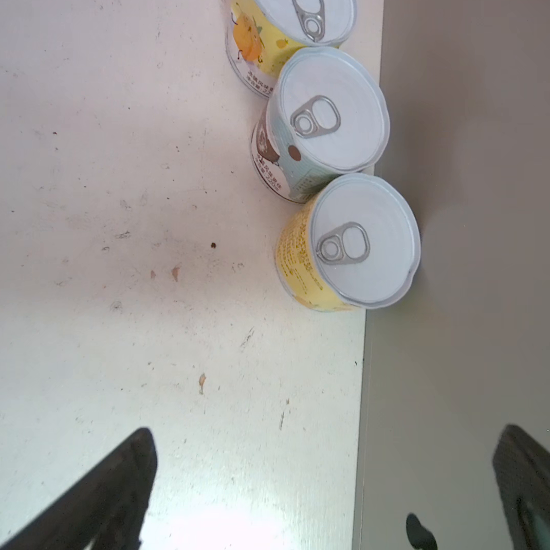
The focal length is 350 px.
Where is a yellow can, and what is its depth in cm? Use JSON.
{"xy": [294, 5], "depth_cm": 20.7}
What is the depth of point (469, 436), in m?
0.164
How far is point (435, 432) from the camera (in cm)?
18.3
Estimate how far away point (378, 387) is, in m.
0.233
